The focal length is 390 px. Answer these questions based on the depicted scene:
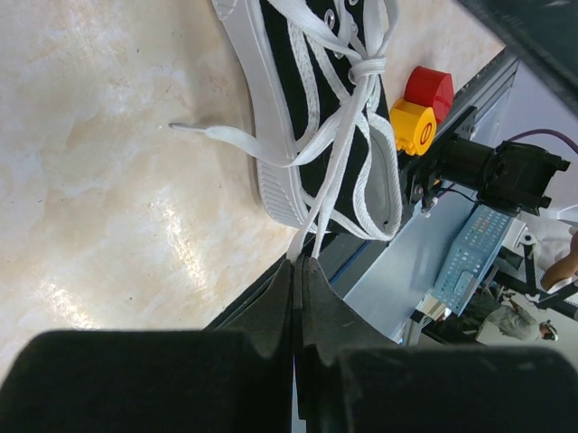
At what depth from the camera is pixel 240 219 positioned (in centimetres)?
27.4

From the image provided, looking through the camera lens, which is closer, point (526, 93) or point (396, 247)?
point (396, 247)

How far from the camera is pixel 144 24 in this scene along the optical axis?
0.17 metres

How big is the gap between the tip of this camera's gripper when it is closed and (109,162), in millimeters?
102

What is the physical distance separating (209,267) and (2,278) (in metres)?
0.12

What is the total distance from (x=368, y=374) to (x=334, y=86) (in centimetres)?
17.1

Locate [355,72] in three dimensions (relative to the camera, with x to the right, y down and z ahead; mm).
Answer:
(32, -68, 184)

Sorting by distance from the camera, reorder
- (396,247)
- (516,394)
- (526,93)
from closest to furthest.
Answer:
(516,394) < (396,247) < (526,93)

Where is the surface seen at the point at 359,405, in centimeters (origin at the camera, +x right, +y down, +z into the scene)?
(0.6, 1.5, 3.0)

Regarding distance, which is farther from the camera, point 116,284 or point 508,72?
point 508,72

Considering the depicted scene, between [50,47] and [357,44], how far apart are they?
0.13 m

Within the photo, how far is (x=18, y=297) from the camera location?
0.17 m

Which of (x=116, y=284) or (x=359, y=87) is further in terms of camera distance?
(x=116, y=284)

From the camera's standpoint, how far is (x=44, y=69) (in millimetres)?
145

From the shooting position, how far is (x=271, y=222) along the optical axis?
1.002ft

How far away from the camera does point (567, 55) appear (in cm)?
11.8

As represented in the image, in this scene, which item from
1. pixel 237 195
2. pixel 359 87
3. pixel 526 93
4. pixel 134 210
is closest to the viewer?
pixel 359 87

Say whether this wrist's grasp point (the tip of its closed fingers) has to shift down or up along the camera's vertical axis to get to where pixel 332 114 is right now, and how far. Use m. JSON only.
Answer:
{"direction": "up", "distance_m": 0.069}

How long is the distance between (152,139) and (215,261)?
0.349ft

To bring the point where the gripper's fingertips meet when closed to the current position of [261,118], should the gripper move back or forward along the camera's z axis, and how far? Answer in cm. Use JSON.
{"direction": "forward", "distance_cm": 6.0}

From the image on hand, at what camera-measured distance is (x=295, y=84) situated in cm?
18.3

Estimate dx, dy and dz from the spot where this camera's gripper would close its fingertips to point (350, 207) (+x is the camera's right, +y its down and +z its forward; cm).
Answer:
(3.1, -2.4, 7.5)

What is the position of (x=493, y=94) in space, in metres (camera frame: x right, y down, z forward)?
(0.353, -0.211, 0.658)

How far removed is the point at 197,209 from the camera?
237 mm

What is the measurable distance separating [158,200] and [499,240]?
86.9 cm

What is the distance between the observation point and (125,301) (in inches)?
8.82

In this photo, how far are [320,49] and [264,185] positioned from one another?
0.10 meters
